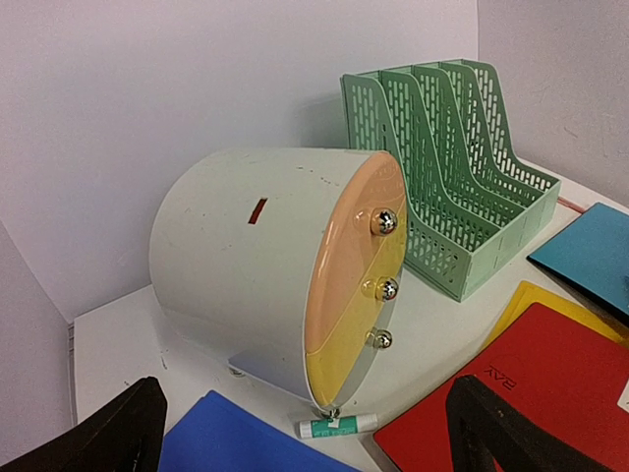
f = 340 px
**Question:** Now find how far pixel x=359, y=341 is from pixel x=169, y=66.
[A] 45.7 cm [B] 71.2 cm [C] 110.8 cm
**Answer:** [A]

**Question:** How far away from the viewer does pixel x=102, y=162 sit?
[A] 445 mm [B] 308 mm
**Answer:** [A]

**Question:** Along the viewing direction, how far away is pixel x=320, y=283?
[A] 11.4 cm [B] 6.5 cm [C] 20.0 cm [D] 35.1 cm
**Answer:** [C]

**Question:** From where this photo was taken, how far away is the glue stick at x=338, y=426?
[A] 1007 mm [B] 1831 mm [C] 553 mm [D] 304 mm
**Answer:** [D]

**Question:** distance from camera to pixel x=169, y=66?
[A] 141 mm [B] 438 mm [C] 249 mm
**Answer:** [B]

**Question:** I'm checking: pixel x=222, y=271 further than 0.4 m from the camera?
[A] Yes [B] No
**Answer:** [B]

